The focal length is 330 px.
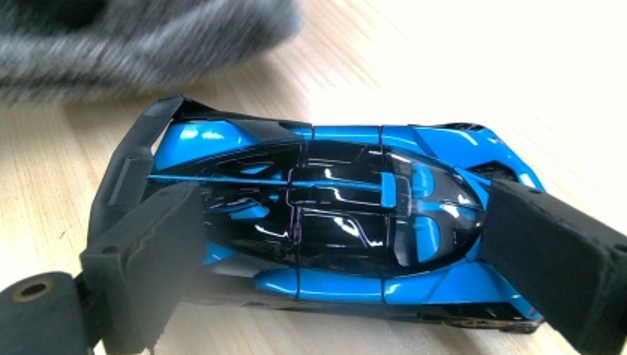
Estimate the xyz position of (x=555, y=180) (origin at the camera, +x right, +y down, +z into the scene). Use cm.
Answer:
(9.9, 0.1, 13.2)

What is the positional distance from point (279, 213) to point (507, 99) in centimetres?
12.6

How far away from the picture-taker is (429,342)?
0.11 m

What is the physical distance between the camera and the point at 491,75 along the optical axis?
16.1 centimetres

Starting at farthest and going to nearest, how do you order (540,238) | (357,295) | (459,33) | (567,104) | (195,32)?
1. (459,33)
2. (567,104)
3. (195,32)
4. (357,295)
5. (540,238)

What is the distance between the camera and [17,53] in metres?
0.12

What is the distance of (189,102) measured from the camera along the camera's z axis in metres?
0.12

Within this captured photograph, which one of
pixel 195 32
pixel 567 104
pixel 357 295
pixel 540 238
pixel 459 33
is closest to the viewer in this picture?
pixel 540 238

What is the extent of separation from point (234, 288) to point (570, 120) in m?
0.16

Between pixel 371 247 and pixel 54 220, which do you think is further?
pixel 54 220

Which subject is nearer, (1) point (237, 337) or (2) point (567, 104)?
(1) point (237, 337)

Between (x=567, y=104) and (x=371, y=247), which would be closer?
(x=371, y=247)

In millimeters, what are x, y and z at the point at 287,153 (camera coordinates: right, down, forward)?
(-9, -8, 106)

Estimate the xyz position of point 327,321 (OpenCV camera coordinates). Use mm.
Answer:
(5, 49, 111)

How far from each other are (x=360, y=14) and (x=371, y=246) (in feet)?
0.49

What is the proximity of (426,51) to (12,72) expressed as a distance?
0.18m

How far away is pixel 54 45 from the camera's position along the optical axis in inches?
4.76

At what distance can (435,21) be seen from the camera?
0.18 m

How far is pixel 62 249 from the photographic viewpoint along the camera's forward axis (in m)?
0.13

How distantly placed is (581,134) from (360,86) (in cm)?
9.9

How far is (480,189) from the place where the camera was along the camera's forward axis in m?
0.11

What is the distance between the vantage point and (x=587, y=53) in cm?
16.5
